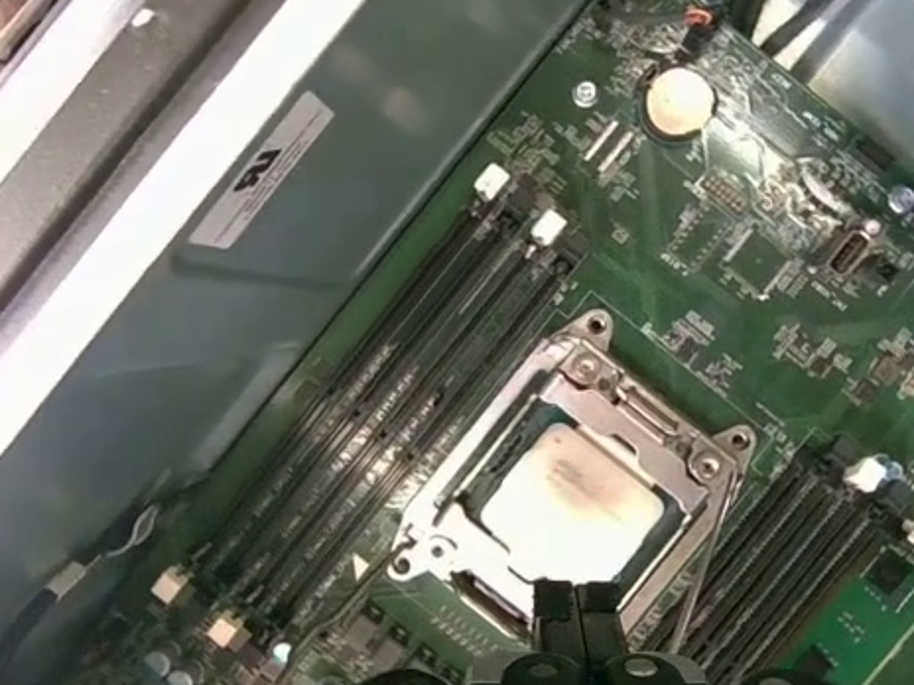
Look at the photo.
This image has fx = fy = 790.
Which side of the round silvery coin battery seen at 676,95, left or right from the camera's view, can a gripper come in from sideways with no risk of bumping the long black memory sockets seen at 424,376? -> right
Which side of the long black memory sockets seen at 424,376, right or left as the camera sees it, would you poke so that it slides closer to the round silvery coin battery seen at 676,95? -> left
